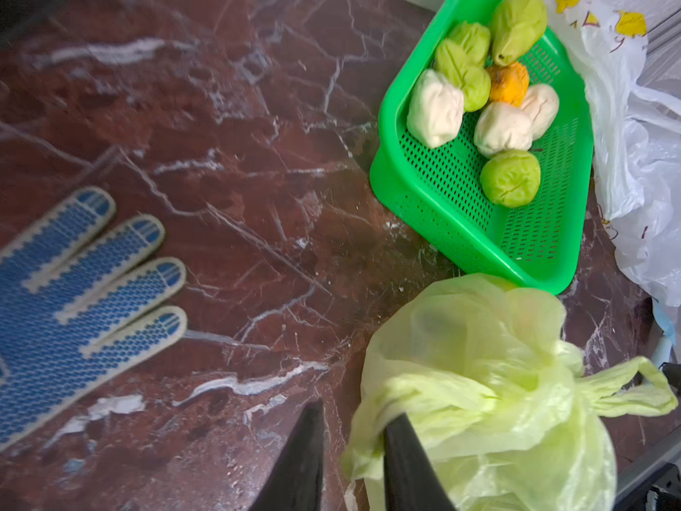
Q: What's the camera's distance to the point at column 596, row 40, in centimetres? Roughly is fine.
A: 35 cm
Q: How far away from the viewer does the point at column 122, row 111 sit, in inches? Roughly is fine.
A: 10 in
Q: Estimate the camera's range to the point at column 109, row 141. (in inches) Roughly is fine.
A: 10 in
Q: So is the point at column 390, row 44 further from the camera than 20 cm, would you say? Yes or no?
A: yes
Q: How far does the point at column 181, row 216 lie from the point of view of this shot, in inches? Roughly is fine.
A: 10 in
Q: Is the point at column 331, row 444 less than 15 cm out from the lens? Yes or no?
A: no
